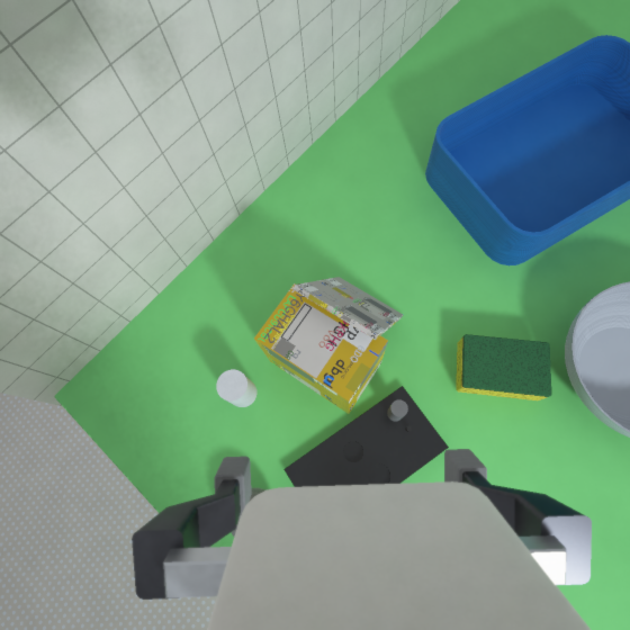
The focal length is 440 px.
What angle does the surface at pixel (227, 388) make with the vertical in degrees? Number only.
90
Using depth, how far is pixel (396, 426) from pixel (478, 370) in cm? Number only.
11.3
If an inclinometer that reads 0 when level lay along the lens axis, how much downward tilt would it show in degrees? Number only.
71
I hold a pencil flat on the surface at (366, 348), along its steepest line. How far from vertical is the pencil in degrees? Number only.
90
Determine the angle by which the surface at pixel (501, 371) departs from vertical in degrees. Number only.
90
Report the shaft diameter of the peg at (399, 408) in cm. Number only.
1.8
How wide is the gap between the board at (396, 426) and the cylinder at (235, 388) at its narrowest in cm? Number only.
8.6
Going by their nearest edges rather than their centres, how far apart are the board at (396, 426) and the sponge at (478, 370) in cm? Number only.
5.0
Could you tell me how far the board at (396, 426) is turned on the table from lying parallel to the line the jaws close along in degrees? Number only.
32
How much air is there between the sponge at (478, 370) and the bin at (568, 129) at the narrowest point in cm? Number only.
11.0
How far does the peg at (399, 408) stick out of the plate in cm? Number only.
4.6
